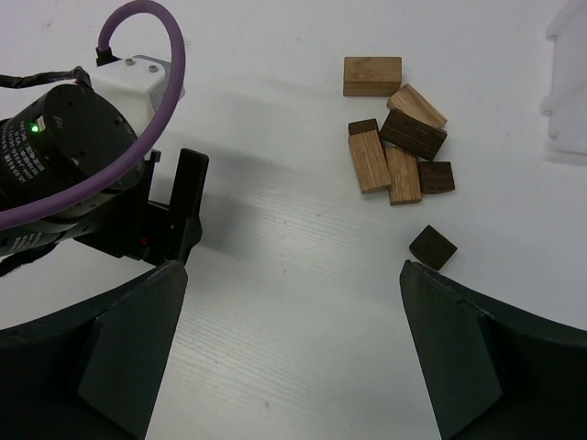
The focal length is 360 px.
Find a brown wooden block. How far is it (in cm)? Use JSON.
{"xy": [370, 75], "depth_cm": 37.2}
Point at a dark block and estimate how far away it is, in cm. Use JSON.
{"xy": [431, 247], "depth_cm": 34.4}
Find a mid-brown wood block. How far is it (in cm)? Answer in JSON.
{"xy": [437, 181], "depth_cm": 35.5}
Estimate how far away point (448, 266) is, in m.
0.355
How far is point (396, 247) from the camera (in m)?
0.364
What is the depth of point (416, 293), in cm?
12.8
